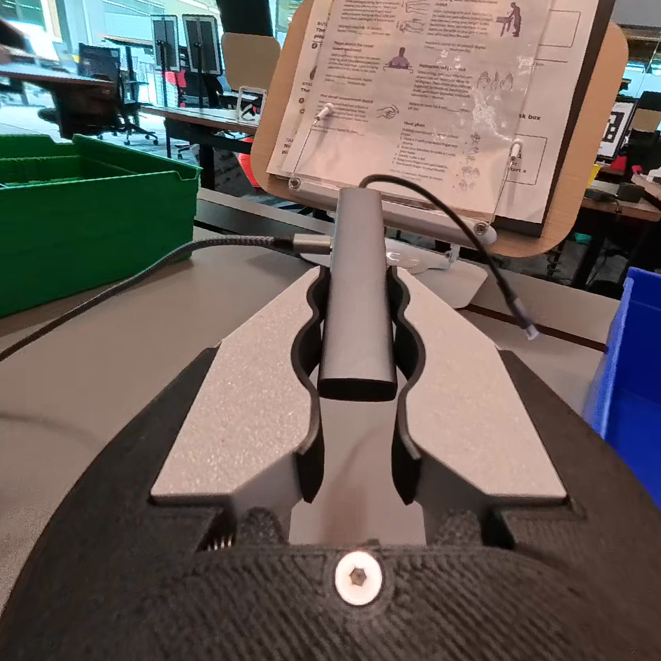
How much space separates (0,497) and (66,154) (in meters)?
0.446

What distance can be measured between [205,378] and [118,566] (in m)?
0.037

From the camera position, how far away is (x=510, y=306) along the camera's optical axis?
0.337 m

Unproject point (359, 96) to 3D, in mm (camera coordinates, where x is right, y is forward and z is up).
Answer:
(32, 391, 246)

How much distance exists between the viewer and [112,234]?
367 mm

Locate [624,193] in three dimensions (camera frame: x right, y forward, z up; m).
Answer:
(1.120, 1.370, 0.523)

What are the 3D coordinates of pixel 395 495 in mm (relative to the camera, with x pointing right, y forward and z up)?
(38, 224, -91)

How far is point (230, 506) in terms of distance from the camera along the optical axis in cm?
6.6

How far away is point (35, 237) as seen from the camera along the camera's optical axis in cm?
31.5

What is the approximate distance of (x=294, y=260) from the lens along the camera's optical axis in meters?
0.497

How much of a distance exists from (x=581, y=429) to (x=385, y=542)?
0.511 ft

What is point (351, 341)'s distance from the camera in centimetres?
11.0

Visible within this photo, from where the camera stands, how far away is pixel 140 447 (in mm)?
74

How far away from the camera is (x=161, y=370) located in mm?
296

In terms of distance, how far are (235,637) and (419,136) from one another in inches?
16.04

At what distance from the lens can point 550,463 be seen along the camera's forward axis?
6.7cm
